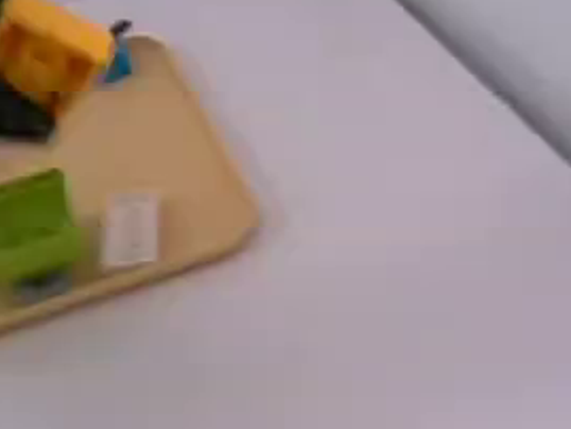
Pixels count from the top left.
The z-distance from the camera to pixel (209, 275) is 47.5 cm.
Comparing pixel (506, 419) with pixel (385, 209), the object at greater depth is pixel (385, 209).
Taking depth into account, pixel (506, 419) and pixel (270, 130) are 26.5 cm apart.
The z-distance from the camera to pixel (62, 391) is 42.0 cm.
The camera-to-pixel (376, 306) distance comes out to 44.4 cm.
